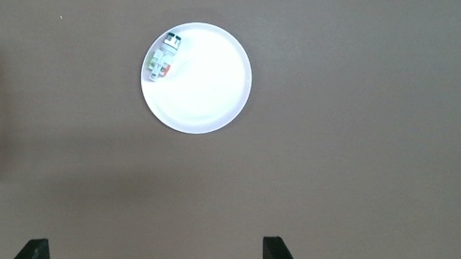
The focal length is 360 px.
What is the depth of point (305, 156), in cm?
62.9
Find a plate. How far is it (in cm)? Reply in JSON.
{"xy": [203, 92], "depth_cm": 62.2}
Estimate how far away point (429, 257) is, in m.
0.640
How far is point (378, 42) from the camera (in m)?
0.609
